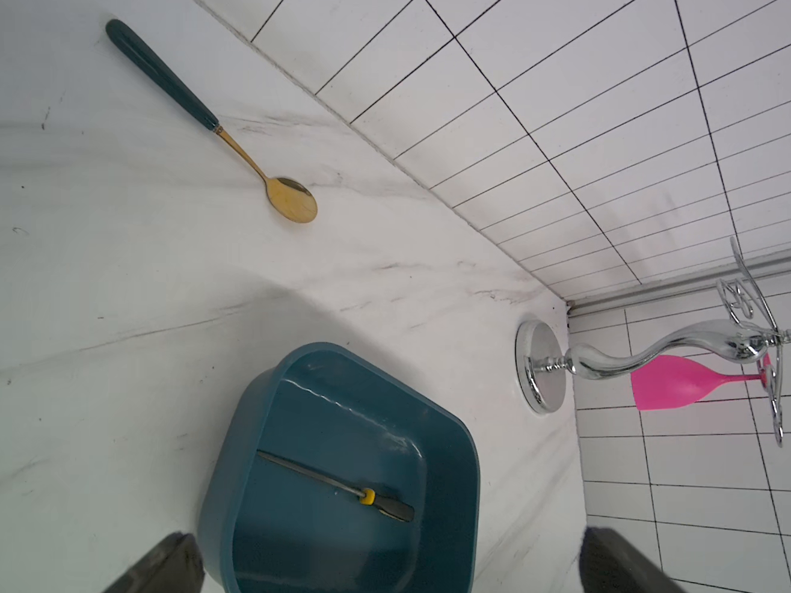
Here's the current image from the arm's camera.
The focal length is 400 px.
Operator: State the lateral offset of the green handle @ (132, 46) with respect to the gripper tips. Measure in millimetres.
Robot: 176 to the left
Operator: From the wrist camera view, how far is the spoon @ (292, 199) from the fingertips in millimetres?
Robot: 325
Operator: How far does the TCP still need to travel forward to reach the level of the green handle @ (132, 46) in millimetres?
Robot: 278
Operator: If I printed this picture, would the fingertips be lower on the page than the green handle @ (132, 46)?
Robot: yes
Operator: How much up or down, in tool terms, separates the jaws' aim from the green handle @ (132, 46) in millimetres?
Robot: 119 up
